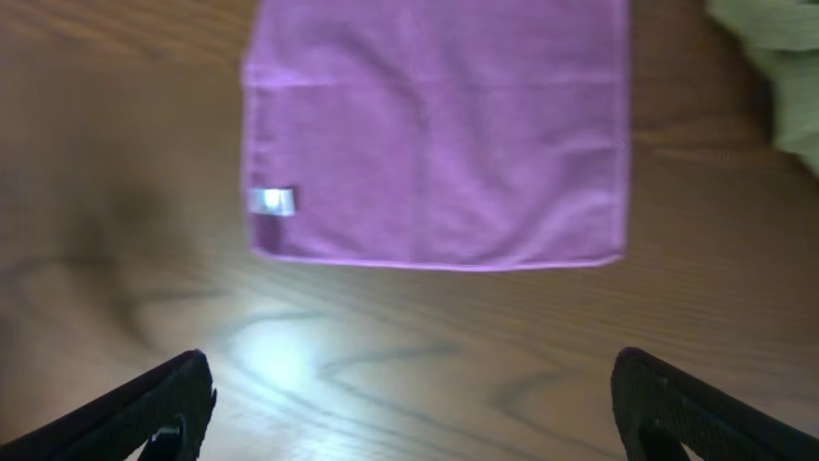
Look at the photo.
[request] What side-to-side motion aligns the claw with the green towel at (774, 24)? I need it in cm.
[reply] The left/right gap between the gripper fingers and the green towel at (774, 24) measures 24.0 cm to the right.
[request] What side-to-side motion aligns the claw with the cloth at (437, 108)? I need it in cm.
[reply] The left/right gap between the gripper fingers and the cloth at (437, 108) measures 2.3 cm to the right.
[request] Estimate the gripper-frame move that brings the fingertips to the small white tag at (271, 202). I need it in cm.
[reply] In the tool frame, the offset from the fingertips to the small white tag at (271, 202) is 11.2 cm to the left, 5.2 cm down and 24.8 cm forward.
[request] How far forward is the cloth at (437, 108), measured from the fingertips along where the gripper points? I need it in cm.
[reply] The gripper's remaining advance to be level with the cloth at (437, 108) is 26.4 cm.
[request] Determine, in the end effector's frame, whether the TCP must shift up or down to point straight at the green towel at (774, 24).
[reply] For pointing at the green towel at (774, 24), the required vertical shift in the tool frame is up.
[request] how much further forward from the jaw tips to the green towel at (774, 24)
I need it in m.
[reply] The forward distance from the fingertips along the tool axis to the green towel at (774, 24) is 0.232 m.
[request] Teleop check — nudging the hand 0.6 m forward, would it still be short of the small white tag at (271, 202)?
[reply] Nope
